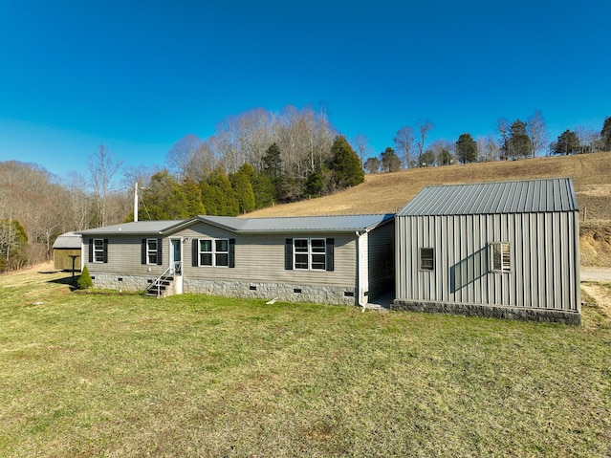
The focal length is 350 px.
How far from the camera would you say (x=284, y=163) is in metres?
47.9

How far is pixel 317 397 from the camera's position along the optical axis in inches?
216

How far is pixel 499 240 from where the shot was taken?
980cm

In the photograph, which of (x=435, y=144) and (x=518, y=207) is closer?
(x=518, y=207)

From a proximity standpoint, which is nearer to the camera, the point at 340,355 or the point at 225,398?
the point at 225,398

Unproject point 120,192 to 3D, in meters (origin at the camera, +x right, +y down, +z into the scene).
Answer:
(-21.99, -4.34, 42.25)

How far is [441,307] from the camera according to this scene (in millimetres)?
10495

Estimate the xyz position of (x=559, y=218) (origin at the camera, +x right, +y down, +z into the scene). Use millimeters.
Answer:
(6581, -275, 9155)

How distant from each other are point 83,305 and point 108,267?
4.28m

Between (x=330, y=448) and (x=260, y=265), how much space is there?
9.92 m

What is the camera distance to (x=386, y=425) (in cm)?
466

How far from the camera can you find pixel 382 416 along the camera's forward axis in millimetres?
4902

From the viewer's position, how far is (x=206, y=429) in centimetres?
464

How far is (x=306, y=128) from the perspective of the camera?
157 feet

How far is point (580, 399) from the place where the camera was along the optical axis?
5.28 meters

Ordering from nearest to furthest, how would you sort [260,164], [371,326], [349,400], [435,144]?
[349,400]
[371,326]
[260,164]
[435,144]

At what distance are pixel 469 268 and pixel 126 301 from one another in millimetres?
12254

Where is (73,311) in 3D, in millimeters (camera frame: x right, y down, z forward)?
(-8004, 2829, 12215)

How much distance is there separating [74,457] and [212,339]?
4474 millimetres

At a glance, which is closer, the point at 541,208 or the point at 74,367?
the point at 74,367

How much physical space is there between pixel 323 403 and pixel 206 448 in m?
1.82

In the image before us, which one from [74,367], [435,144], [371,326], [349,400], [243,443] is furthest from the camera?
[435,144]

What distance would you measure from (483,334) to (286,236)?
7.24 metres
